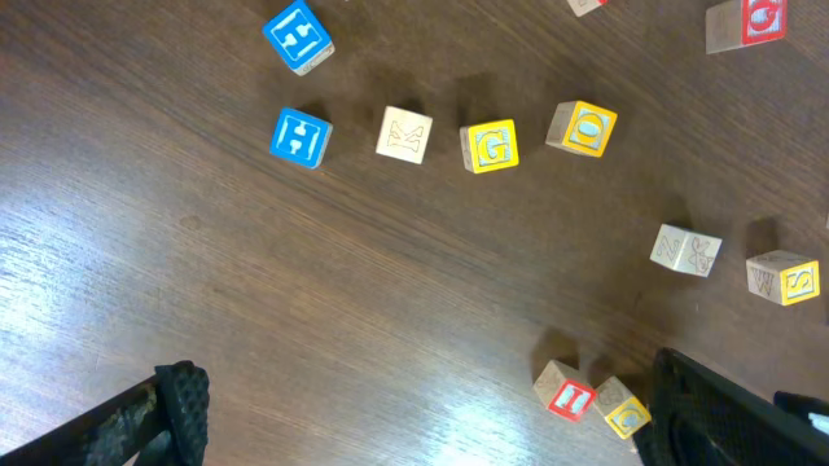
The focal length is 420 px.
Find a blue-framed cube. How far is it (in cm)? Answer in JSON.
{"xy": [303, 131], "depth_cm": 26.2}
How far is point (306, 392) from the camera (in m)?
0.338
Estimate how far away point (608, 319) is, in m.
0.347
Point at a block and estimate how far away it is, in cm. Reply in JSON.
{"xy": [298, 36], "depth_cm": 24.9}
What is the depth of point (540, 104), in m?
0.302
